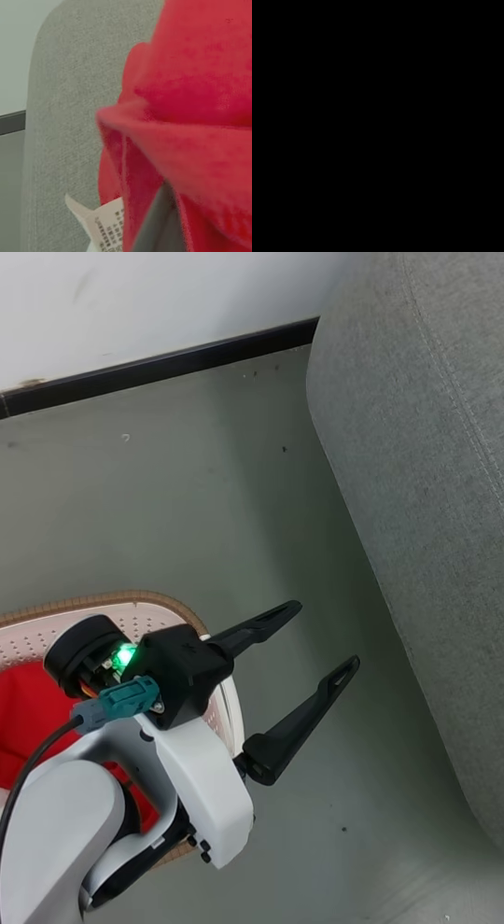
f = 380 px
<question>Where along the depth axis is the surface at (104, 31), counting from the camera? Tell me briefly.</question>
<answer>Somewhere near 26.4 centimetres.</answer>
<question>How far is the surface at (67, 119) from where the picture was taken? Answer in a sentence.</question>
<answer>It's about 24.4 centimetres away.</answer>
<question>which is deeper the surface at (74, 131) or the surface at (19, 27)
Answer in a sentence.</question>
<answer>I think the surface at (19, 27).</answer>
